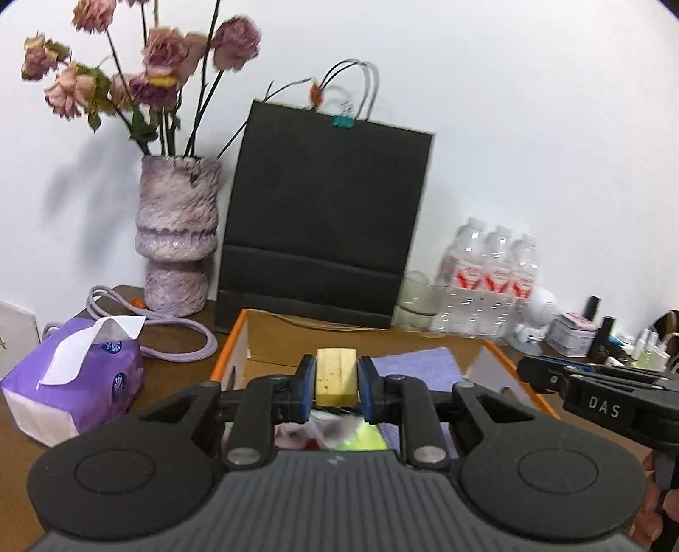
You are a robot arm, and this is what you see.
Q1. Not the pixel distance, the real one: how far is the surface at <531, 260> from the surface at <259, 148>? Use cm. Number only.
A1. 51.1

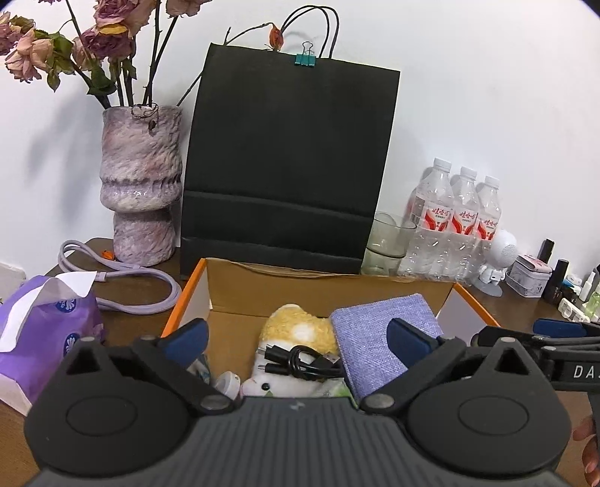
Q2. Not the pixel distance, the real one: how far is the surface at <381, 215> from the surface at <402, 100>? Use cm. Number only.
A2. 21.2

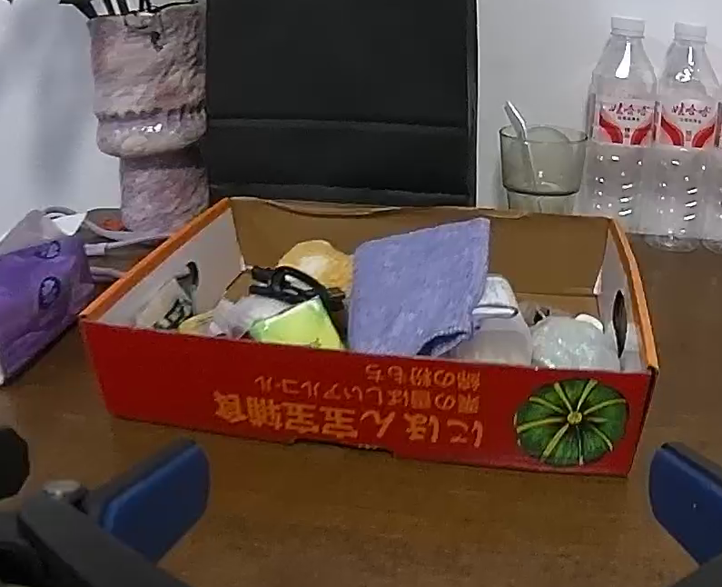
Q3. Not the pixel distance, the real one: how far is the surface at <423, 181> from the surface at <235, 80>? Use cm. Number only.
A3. 20.1

